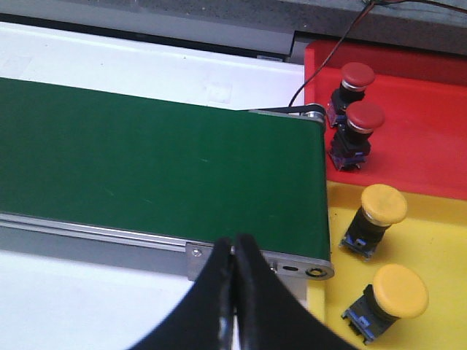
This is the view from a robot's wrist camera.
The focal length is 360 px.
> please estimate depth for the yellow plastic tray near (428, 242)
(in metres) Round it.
Its depth is about 0.36 m.
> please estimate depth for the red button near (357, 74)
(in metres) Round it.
Its depth is about 0.40 m.
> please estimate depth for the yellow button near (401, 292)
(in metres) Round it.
Its depth is about 0.25 m.
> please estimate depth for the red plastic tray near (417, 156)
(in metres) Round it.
Its depth is about 0.44 m.
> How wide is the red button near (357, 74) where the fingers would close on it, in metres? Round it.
I'd put it at 0.03 m.
